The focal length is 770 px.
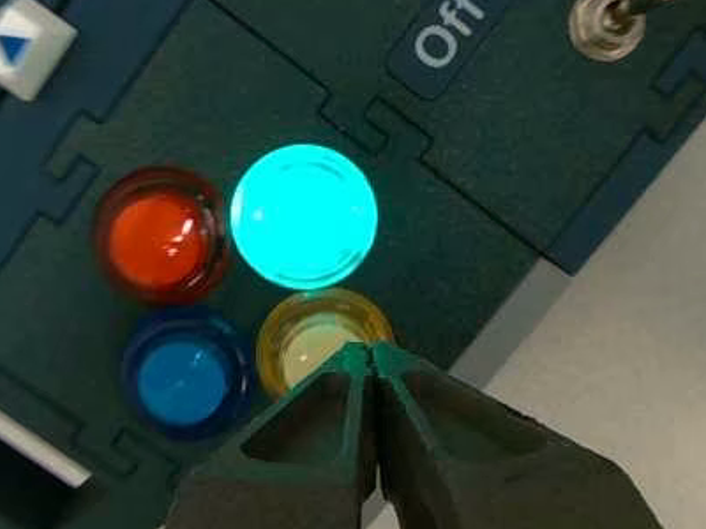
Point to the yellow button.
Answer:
[325,337]

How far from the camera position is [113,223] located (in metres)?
0.17

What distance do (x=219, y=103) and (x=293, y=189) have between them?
26 millimetres

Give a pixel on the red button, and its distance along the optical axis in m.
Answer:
[161,240], 0.168 m

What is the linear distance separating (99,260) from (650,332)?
19.7 cm

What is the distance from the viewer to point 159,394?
0.580ft

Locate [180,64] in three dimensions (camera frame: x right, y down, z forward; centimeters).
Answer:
(-3.9, -4.5, 16.9)

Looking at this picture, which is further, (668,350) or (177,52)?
(668,350)

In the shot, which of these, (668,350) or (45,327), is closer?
(45,327)

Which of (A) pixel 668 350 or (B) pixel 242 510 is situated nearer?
(B) pixel 242 510

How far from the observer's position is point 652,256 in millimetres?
273

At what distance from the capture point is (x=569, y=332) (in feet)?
0.91

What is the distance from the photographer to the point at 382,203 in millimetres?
178

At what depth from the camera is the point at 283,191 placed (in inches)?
6.82

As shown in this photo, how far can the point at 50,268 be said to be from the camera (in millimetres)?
177

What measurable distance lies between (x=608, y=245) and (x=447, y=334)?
11.0 centimetres

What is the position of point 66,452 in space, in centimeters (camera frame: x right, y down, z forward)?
(-7.1, 4.6, 18.6)

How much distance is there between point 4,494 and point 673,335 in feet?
0.73

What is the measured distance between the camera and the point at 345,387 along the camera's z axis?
0.11 meters

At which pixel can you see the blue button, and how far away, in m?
(187, 372), 0.176 m
